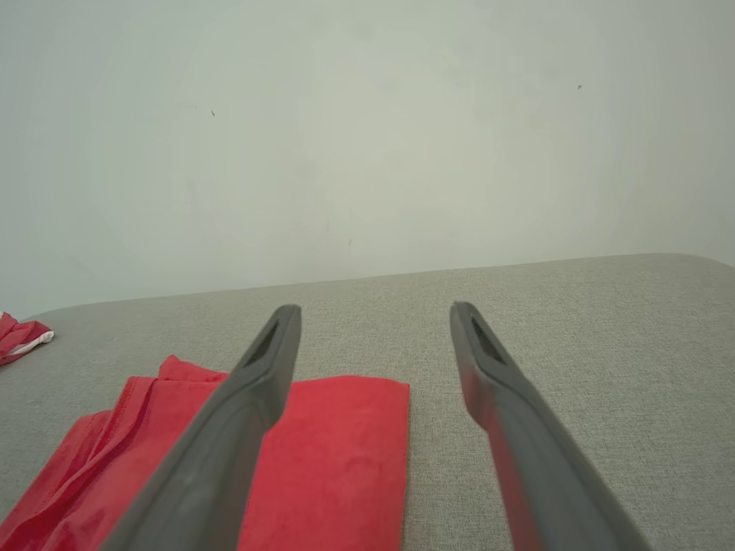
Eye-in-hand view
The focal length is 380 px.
As seen in the photo, which lies farther from the camera: pixel column 367, row 93 or pixel column 620, row 449?
A: pixel column 620, row 449
B: pixel column 367, row 93
-> B
how far away is pixel column 256, row 404 from the camera in this shot
A: 81 millimetres
B: 38 millimetres
-> A
From the camera's point of view, is pixel column 161, row 390 or pixel column 411, row 488 farther away?
A: pixel column 161, row 390
B: pixel column 411, row 488
-> A
Compute the depth of pixel column 361, row 529 in camera coordinates.
A: 302 millimetres
B: 182 millimetres
C: 500 millimetres
-> B
the depth at pixel column 457, row 151?
A: 607 millimetres
B: 280 millimetres
-> A
Measure how far pixel column 411, row 488 and pixel column 361, row 529 are from each other.
A: 4 millimetres
B: 8 millimetres
C: 40 millimetres
D: 18 millimetres
-> C
Distance between pixel column 161, row 390 and pixel column 620, row 449 please
A: 210 millimetres
B: 307 millimetres
-> B
